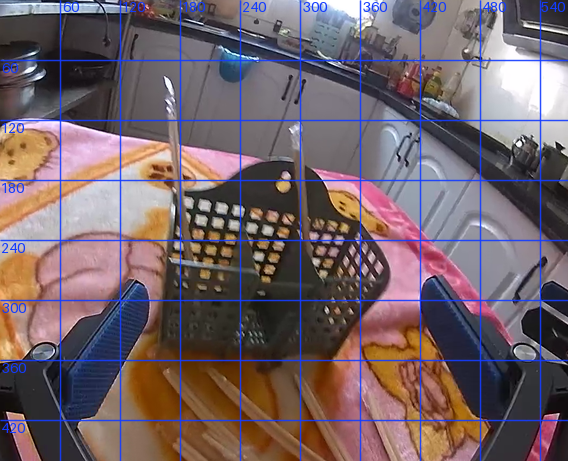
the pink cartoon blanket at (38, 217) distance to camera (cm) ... 31.5
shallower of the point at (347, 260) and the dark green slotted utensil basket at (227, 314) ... dark green slotted utensil basket at (227, 314)
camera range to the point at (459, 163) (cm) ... 91.0
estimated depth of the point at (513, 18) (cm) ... 109.5
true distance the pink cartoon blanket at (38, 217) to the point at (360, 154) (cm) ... 149.6
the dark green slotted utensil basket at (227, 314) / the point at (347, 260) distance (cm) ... 13.6
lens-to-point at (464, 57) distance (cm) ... 162.5
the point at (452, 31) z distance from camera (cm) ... 173.6
